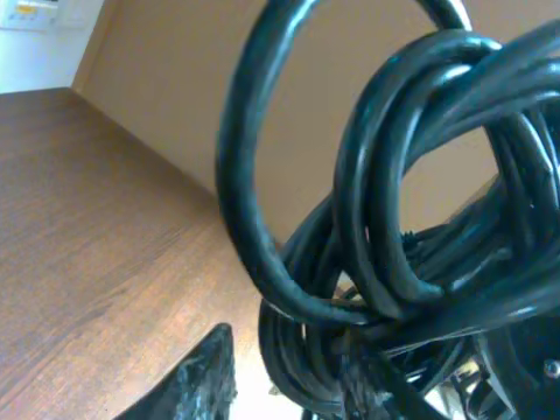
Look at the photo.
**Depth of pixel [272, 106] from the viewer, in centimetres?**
78.3 cm

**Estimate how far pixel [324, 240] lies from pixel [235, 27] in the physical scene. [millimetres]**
752 mm

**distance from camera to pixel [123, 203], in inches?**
26.7 in

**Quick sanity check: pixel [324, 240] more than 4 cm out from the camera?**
Yes

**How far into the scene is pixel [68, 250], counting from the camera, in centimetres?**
54.0 cm

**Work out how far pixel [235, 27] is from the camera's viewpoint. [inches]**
29.4 in

